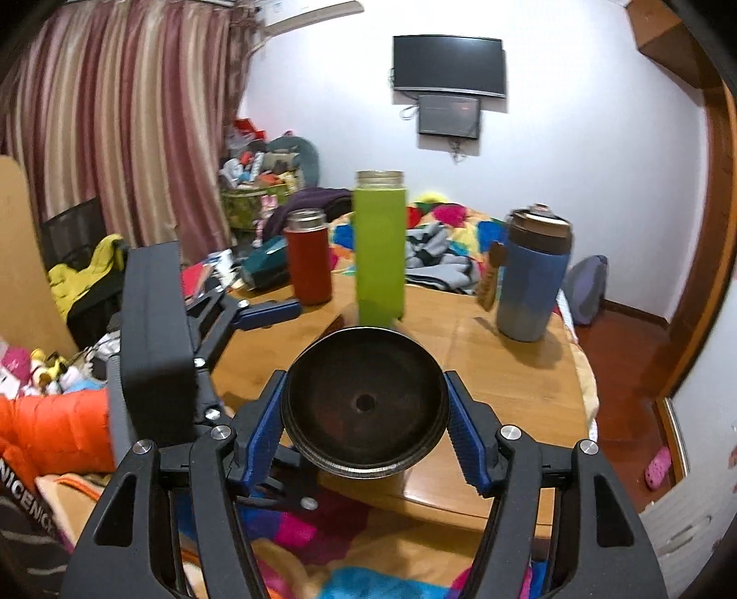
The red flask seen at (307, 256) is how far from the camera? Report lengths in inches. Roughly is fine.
approx. 14 in
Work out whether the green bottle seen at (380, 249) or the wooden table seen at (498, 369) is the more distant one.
the green bottle
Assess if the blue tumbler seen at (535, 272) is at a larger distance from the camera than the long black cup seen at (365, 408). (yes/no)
yes
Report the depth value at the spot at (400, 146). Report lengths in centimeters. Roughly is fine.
approx. 172 cm
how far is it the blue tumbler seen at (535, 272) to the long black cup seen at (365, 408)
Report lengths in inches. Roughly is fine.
approx. 10 in
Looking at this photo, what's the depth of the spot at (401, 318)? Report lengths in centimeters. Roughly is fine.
approx. 37 cm
